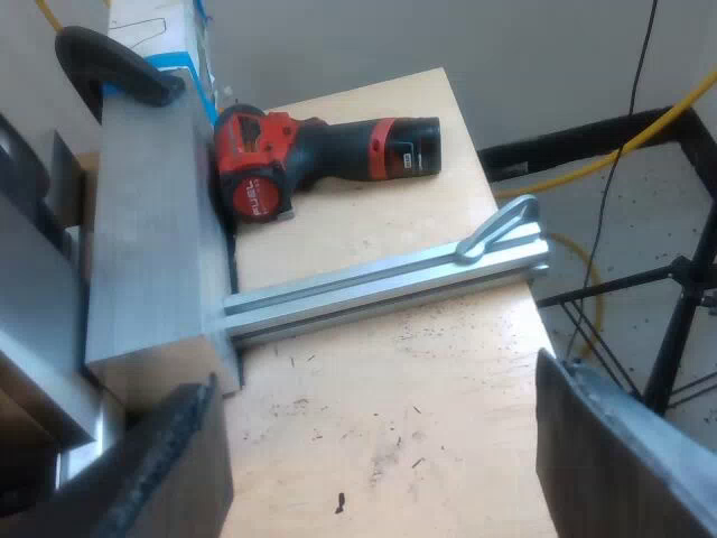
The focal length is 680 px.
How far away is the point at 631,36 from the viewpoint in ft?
4.057

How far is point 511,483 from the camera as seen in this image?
42.2 centimetres

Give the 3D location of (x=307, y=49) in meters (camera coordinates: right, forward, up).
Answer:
(-0.102, 1.151, 0.387)

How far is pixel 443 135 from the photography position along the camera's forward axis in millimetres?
624

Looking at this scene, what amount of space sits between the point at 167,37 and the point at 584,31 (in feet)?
2.788

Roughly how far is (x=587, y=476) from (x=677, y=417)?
47.68 inches

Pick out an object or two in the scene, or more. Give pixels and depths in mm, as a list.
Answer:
- grey metal block [146, 258]: 469 mm

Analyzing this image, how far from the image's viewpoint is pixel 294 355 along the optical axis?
19.75 inches

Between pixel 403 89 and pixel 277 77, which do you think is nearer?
pixel 403 89

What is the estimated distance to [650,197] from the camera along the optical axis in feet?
4.868

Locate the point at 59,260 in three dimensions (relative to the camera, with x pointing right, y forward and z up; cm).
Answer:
(-19.7, 44.0, 1.3)

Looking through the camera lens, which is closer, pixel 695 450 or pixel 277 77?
pixel 695 450

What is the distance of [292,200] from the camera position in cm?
60.3

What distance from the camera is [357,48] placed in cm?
116.4

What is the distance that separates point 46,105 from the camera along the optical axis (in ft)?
3.348

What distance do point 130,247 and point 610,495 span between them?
438 millimetres

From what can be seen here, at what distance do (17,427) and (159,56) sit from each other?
34.1 centimetres

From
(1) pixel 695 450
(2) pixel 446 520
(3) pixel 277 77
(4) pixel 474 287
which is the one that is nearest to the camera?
(1) pixel 695 450
